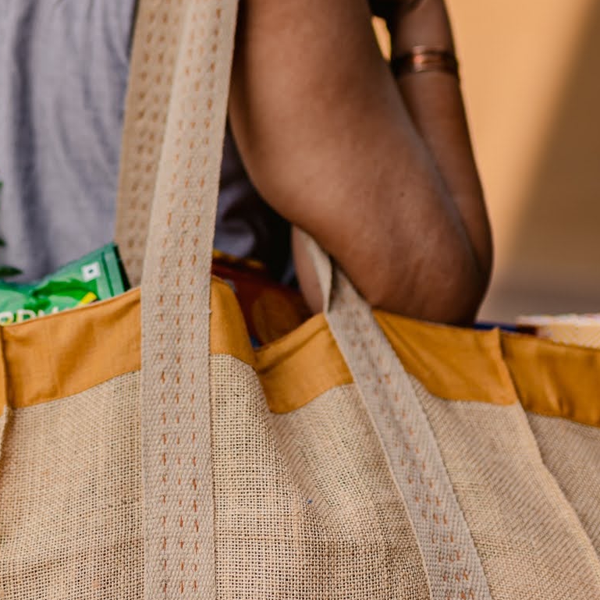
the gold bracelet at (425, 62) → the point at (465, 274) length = 0.15 meters
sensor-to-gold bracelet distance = 1.27 meters
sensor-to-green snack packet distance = 1.21 meters
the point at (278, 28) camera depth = 1.17 meters
